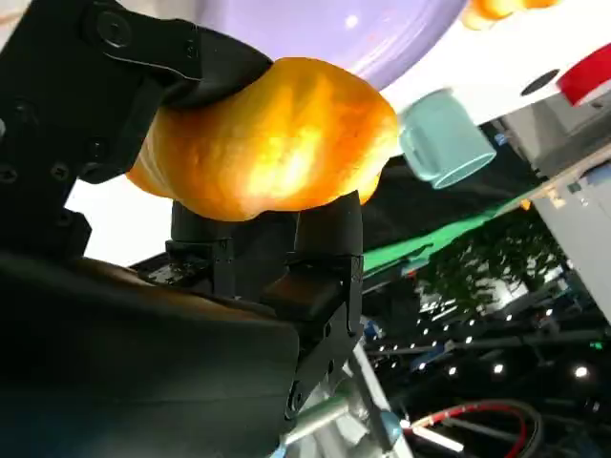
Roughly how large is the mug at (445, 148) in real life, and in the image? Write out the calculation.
Actual span ≈ 11.0 cm
Opposite edges: (413, 105), (466, 176)
Apparent span = sqrt((466 - 413)^2 + (176 - 105)^2) = 89 px
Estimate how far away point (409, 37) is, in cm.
28.1
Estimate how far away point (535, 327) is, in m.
4.481
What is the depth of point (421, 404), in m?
4.742
